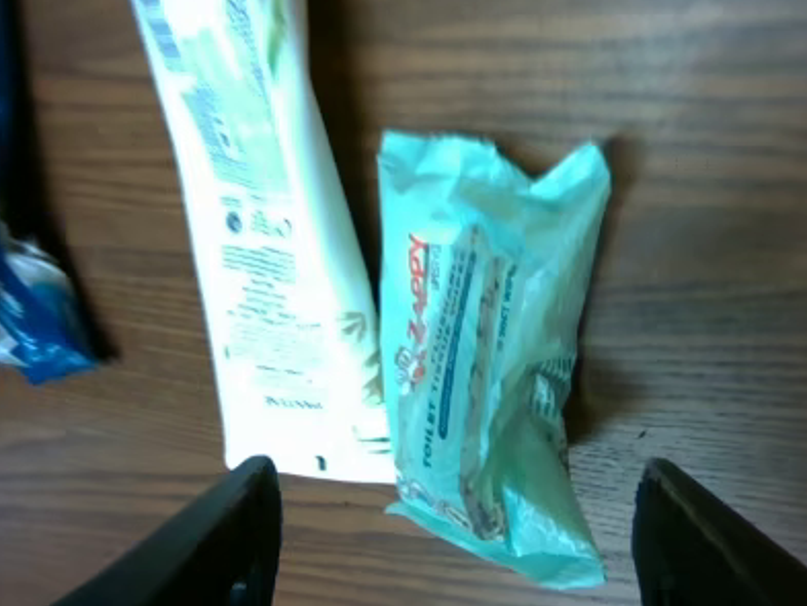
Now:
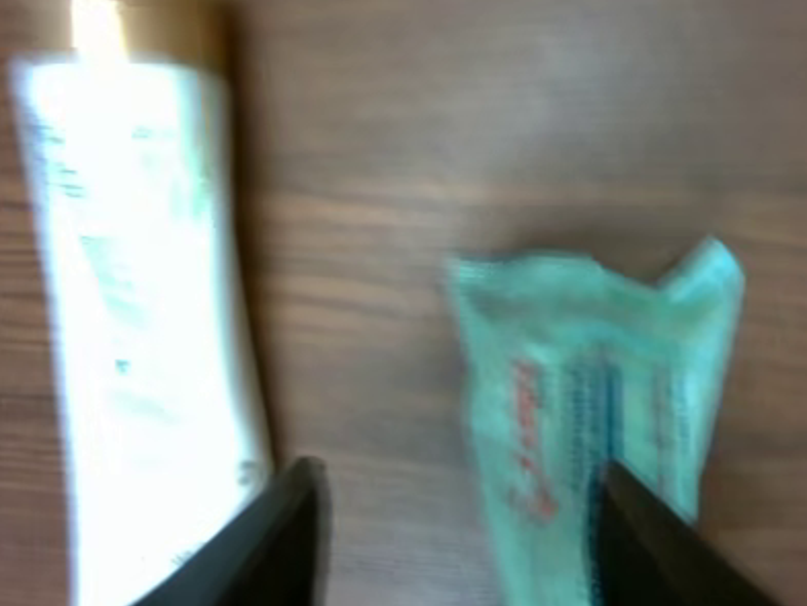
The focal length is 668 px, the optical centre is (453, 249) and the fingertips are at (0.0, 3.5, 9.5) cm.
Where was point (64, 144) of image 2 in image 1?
[158, 2]
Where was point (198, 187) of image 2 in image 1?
[272, 32]
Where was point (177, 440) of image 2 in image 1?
[285, 291]
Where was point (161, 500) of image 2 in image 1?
[278, 346]
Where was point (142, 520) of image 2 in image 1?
[265, 363]
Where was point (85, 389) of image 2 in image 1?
[206, 244]
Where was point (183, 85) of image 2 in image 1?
out of view
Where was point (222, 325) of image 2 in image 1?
[311, 177]
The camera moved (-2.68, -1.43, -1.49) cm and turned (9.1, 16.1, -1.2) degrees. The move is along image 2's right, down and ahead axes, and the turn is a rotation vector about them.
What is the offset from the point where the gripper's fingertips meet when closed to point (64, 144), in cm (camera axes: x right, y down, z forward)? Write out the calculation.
Match in image 1: (158, 2)
Lens distortion: small
With the camera's turn undone = (158, 2) rotated by (-9.1, -16.1, 1.2) degrees = (-77, 75)
Shift in x = -77 − 64 = -141 px
Pixels from centre = -77 − 453 = -530 px
Depth = (focal length × move right − pixels from centre × move ahead) ÷ shift = (668 × (-2.68) − (-530) × (-1.49)) ÷ (-141) = (-1790.24 − 789.7) ÷ (-141) = -2579.94 ÷ (-141) = 18.3 cm
Right of the camera = (x − centre x) × depth ÷ focal length = (64 − 453) × 18.3 ÷ 668 = -10.7 cm
Down from the camera = (y − centre y) × depth ÷ focal length = (144 − 249) × 18.3 ÷ 668 = -2.9 cm
From the fingertips = (right, down, depth) − fingertips = (-10.7, -2.9, 18.3) − (0.0, 3.5, 9.5) = (-10.7, -6.4, 8.8) cm
Would closing now pinch that exact spot? no
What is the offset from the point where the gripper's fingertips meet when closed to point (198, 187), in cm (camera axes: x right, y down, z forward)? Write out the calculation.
Match in image 1: (272, 32)
Lens distortion: small
With the camera's turn undone = (272, 32) rotated by (-9.1, -16.1, 1.2) degrees = (64, 120)
Shift in x = 64 − 198 = -134 px
Pixels from centre = 64 − 453 = -389 px
Depth = (focal length × move right − pixels from centre × move ahead) ÷ shift = (668 × (-2.68) − (-389) × (-1.49)) ÷ (-134) = (-1790.24 − 579.61) ÷ (-134) = -2369.85 ÷ (-134) = 17.7 cm
Right of the camera = (x − centre x) × depth ÷ focal length = (198 − 453) × 17.7 ÷ 668 = -6.8 cm
Down from the camera = (y − centre y) × depth ÷ focal length = (187 − 249) × 17.7 ÷ 668 = -1.6 cm
From the fingertips = (right, down, depth) − fingertips = (-6.8, -1.6, 17.7) − (0.0, 3.5, 9.5) = (-6.8, -5.1, 8.2) cm
Would closing now pinch that exact spot? no
